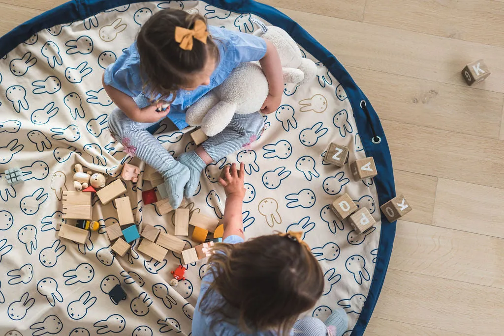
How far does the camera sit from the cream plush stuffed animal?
1.84 m

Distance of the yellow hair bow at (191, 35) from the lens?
1.50 m

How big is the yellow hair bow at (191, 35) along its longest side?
0.08 m

